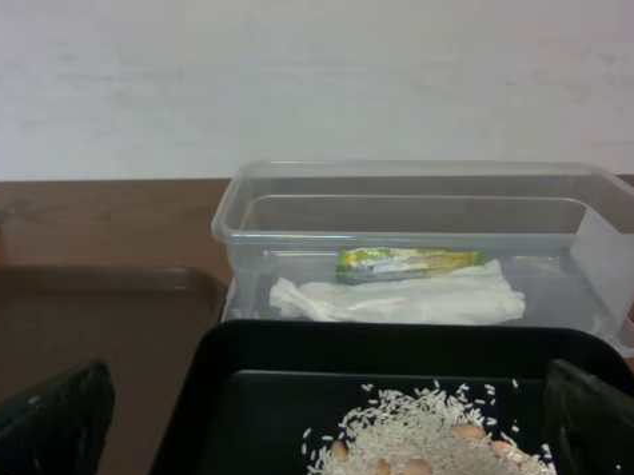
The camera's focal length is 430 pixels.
how far left or right do the fingers have to go to be in line with the tub @ (x=431, y=200)
A: right 0.100 meters
B: left 0.100 meters
-> A
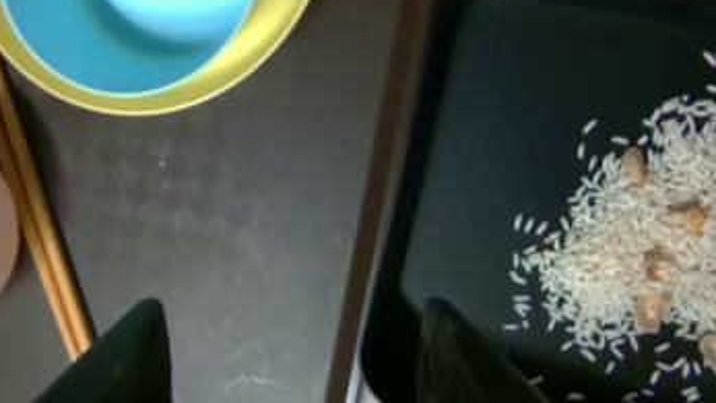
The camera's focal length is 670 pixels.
how far left or right do the fingers have to go to be in line with the black bin @ (x=498, y=114)
A: left 0.091 meters
B: right 0.091 meters
-> B
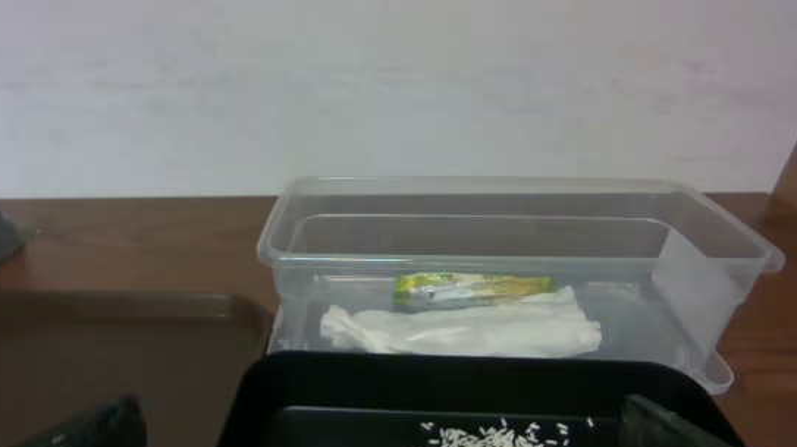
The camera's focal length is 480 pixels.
how far left or right do the fingers have to go to be in line with the green-and-yellow wrapper @ (x=473, y=287)
A: left 0.080 meters
B: right 0.080 meters
-> B
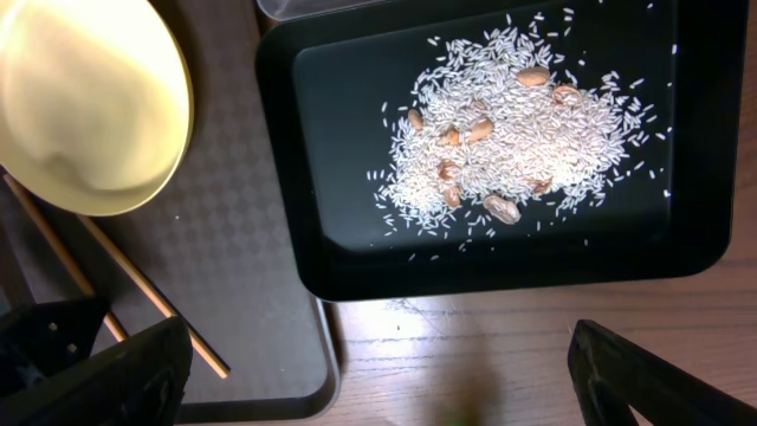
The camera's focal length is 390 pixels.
how far left or right do the fingers have to go to be in line with the yellow plate @ (x=82, y=107)
A: right 0.234 meters
B: left 0.234 meters
-> B
